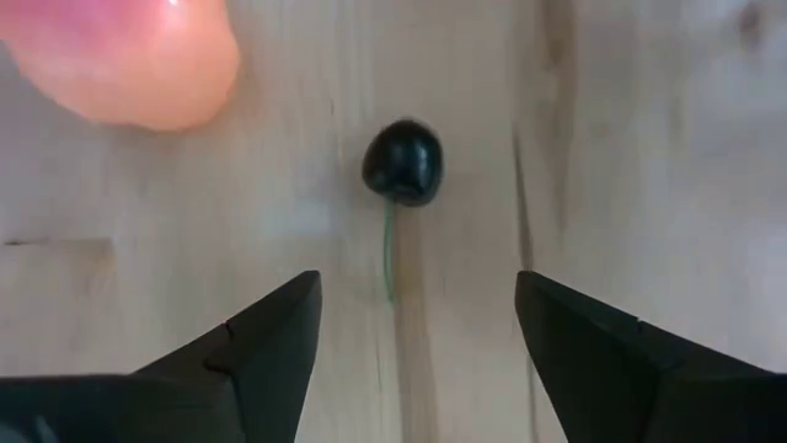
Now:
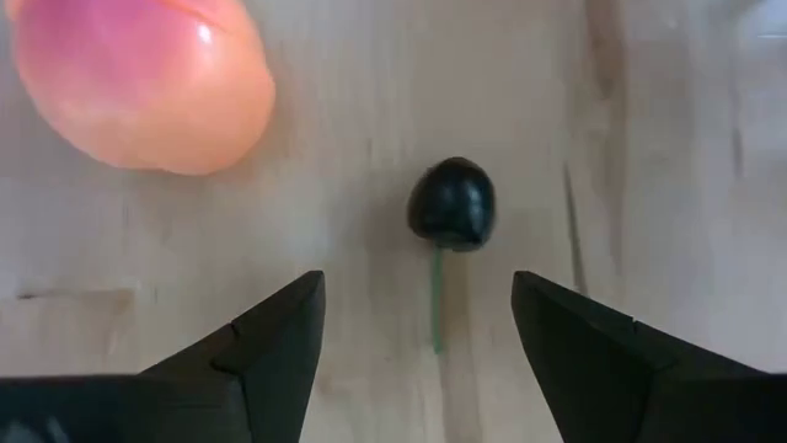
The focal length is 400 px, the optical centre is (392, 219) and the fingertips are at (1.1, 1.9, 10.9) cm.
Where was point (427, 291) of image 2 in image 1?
[381, 242]
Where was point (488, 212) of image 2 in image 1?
[435, 169]
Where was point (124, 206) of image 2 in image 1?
[104, 161]
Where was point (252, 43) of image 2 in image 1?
[217, 7]
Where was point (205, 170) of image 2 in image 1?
[179, 126]
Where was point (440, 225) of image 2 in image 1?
[392, 181]
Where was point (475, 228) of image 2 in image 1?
[421, 183]
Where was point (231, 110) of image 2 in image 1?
[198, 67]
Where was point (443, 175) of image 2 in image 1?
[394, 134]
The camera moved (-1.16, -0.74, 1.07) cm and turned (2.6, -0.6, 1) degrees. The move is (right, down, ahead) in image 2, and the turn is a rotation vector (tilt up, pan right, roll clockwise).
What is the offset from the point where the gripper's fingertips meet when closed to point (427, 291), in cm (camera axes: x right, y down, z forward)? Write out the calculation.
Match in image 1: (381, 242)
Lens distortion: small
Corrected for the turn = (381, 242) rotated by (-2.6, 0.6, -1) degrees = (386, 260)
Shift in x = 386 − 427 = -41 px
Pixels from centre = 386 − 392 = -6 px
Depth = (focal length × move right − pixels from centre × move ahead) / shift = (400 × (-1.16) − (-6) × 1.07) / (-41) = (-464 − (-6.42)) / (-41) = -457.58 / (-41) = 11.2 cm
Right of the camera = (x − centre x) × depth / focal length = (427 − 392) × 11.2 / 400 = 1.0 cm
Down from the camera = (y − centre y) × depth / focal length = (291 − 219) × 11.2 / 400 = 2.0 cm
Offset = (right, down, depth) − fingertips = (1.0, 2.0, 11.2) − (1.1, 1.9, 10.9) = (-0.1, 0.1, 0.3) cm
Between the fingers? yes
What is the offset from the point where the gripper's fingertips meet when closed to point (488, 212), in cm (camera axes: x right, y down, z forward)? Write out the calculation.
Match in image 1: (435, 169)
Lens distortion: small
Corrected for the turn = (435, 169) rotated by (-2.6, 0.6, -1) degrees = (438, 187)
Shift in x = 438 − 488 = -50 px
Pixels from centre = 438 − 392 = 46 px
Depth = (focal length × move right − pixels from centre × move ahead) / shift = (400 × (-1.16) − 46 × 1.07) / (-50) = (-464 − 49.22) / (-50) = -513.22 / (-50) = 10.3 cm
Right of the camera = (x − centre x) × depth / focal length = (488 − 392) × 10.3 / 400 = 2.5 cm
Down from the camera = (y − centre y) × depth / focal length = (212 − 219) × 10.3 / 400 = -0.2 cm
Offset = (right, down, depth) − fingertips = (2.5, -0.2, 10.3) − (1.1, 1.9, 10.9) = (1.4, -2.1, -0.6) cm
Between the fingers? no
